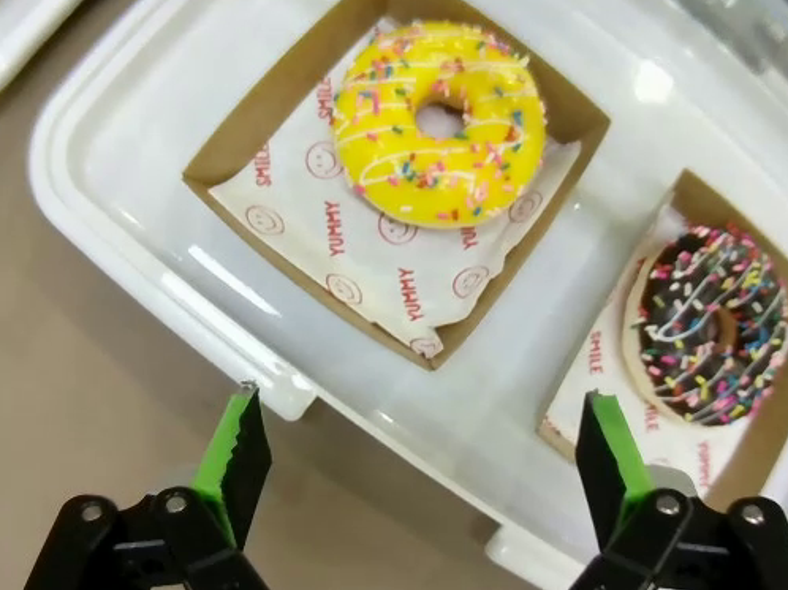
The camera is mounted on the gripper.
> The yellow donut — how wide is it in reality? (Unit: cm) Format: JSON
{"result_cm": 8.9}
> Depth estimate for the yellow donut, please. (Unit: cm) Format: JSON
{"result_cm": 22.4}
